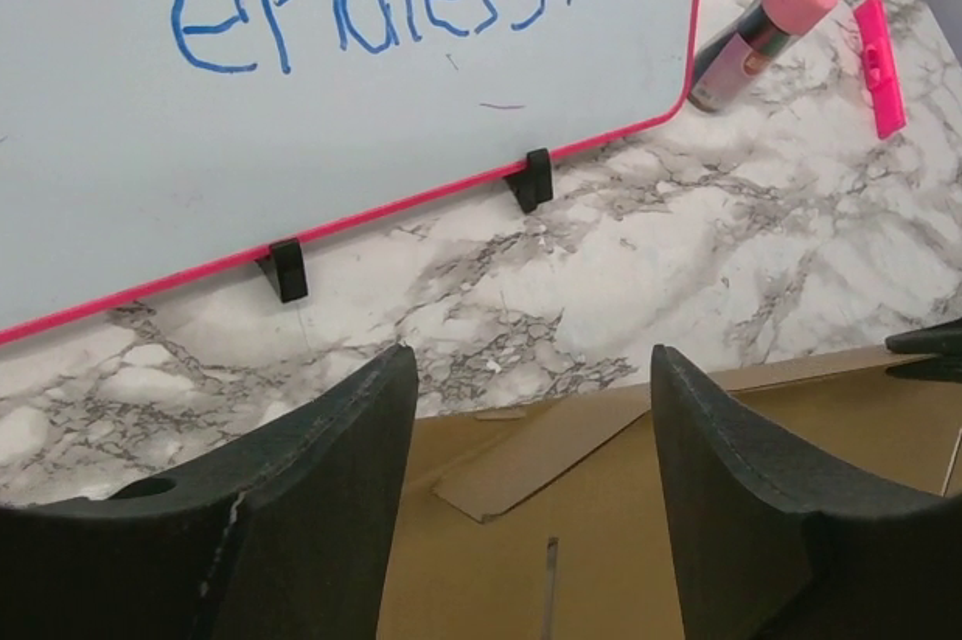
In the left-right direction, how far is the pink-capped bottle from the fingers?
15.7 centimetres right.
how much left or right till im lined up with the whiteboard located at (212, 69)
13.1 centimetres left.
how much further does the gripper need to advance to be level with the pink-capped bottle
About 32.6 centimetres.
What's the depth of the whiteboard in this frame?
About 26.5 centimetres.
